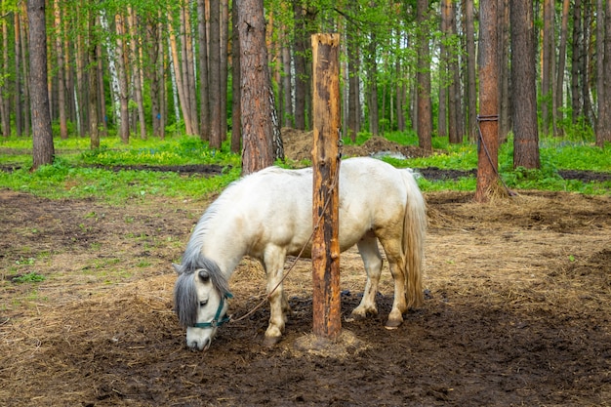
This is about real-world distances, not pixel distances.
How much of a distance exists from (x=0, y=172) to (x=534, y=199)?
14.3m

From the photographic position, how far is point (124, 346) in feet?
18.3

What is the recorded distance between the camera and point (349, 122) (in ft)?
101

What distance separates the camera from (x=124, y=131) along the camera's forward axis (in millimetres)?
33438

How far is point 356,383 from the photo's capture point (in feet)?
15.6

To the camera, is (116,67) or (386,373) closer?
(386,373)

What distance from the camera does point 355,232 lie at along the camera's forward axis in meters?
5.94

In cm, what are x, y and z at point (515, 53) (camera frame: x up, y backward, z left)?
(332, -1407, -464)

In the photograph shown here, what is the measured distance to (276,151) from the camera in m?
17.2

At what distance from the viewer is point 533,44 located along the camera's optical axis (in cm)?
1495

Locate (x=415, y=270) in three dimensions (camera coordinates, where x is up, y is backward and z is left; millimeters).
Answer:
(-668, -6324, -1090)

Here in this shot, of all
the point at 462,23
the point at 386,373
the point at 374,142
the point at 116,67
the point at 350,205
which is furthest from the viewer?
the point at 462,23

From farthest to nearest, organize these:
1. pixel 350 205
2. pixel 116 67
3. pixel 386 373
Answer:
1. pixel 116 67
2. pixel 350 205
3. pixel 386 373

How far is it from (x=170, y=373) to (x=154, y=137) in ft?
129

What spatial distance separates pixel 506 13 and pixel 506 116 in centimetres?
473

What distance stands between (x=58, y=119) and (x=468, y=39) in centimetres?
3591

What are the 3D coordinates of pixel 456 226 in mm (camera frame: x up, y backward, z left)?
(-397, -10805, -2557)

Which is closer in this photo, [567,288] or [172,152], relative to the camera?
[567,288]

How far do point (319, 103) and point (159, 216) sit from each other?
7.21 metres

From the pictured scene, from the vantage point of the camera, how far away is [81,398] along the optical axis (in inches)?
177

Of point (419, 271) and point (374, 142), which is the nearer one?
point (419, 271)

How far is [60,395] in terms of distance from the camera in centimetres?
455

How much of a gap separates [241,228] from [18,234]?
6155 mm
